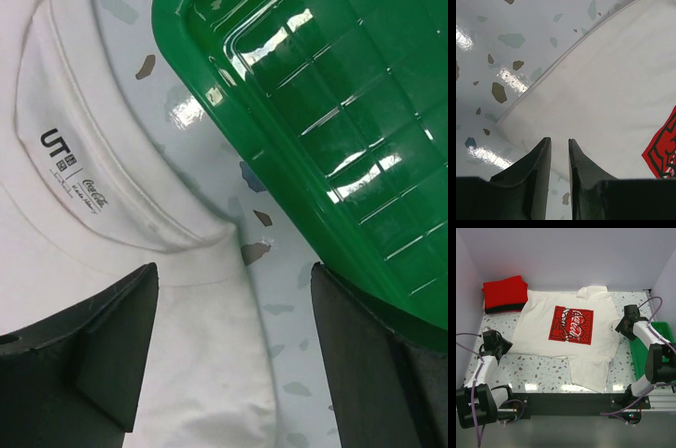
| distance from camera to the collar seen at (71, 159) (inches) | 7.9 |
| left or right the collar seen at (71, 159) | left |
